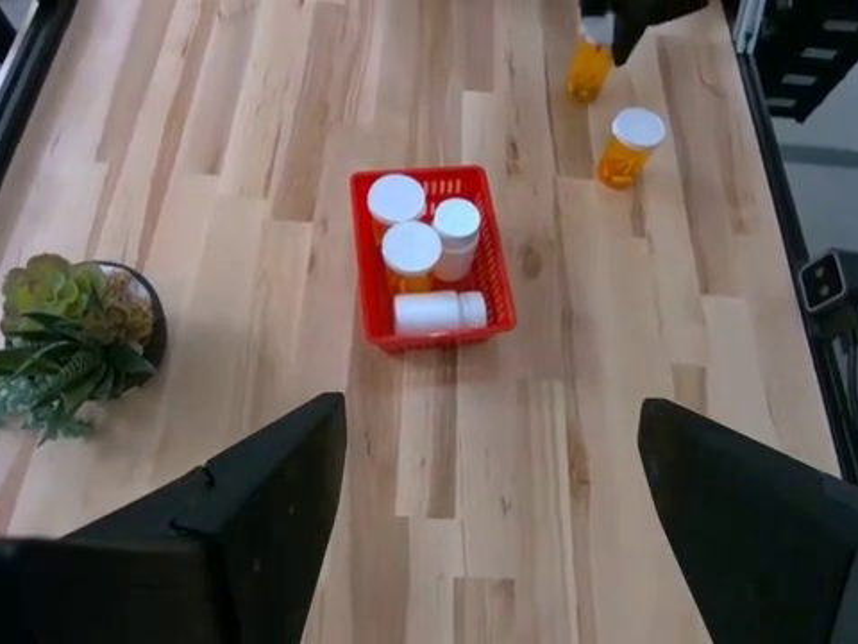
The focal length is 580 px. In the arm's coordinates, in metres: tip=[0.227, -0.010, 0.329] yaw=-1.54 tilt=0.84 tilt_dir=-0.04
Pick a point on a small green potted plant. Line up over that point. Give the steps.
Small green potted plant: at (63, 333)
Where the gripper would land: (428, 579)
Error right in the image: about -0.229 m
Error up in the image: about 0.125 m
Image right, in the arm's axes = (cos(yaw), sin(yaw)) = (cos(-1.54), sin(-1.54)) = (0.031, -1.000)
Image up, in the arm's axes = (-sin(yaw), cos(yaw)) = (1.000, 0.031)
Move = error right * image right + error up * image up = -0.229 * (0.031, -1.000) + 0.125 * (1.000, 0.031) = (0.118, 0.233) m
Target = tip + move = (0.227, -0.010) + (0.118, 0.233) = (0.345, 0.223) m
Distance to move = sqrt(0.118^2 + 0.233^2) = 0.261 m
Already lined up (within 0.02 m)? 0.261 >= 0.02, so no
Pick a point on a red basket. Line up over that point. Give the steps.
Red basket: at (431, 258)
Where the gripper would land: (428, 579)
Error right in the image: about -0.005 m
Error up in the image: about 0.214 m
Image right, in the arm's axes = (cos(yaw), sin(yaw)) = (cos(-1.54), sin(-1.54)) = (0.031, -1.000)
Image up, in the arm's axes = (-sin(yaw), cos(yaw)) = (1.000, 0.031)
Move = error right * image right + error up * image up = -0.005 * (0.031, -1.000) + 0.214 * (1.000, 0.031) = (0.214, 0.012) m
Target = tip + move = (0.227, -0.010) + (0.214, 0.012) = (0.441, 0.002) m
Distance to move = sqrt(0.214^2 + 0.012^2) = 0.214 m
Already lined up (within 0.02 m)? 0.214 >= 0.02, so no
